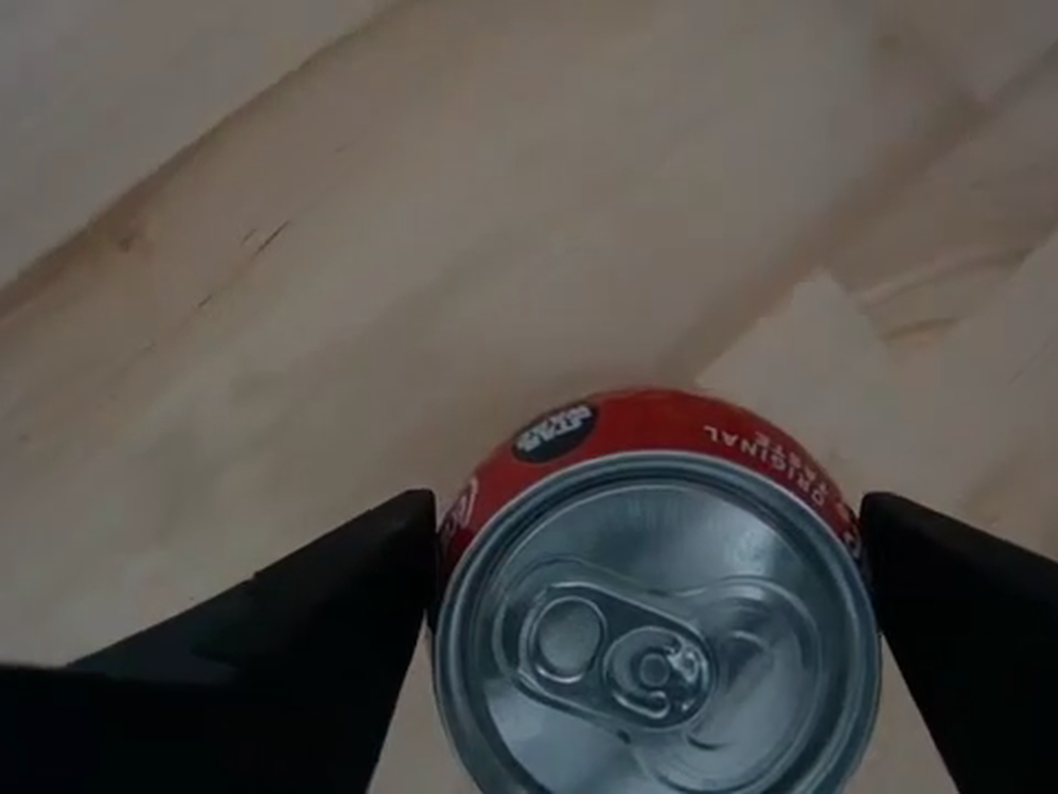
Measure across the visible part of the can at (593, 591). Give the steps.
Real size ≈ 5.5 cm
Endpoints: (439, 591), (869, 591)
Size in the image = 869 − 439 = 430 px
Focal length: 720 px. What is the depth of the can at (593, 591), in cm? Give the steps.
Distance = focal length × real size / size in the image = 720 × 5.5 / 430 = 9.2 cm
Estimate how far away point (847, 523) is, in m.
0.094
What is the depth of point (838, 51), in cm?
22.7
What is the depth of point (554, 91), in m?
0.209
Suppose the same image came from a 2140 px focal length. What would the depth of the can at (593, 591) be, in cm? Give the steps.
Distance = focal length × real size / size in the image = 2140 × 5.5 / 430 = 27.4 cm
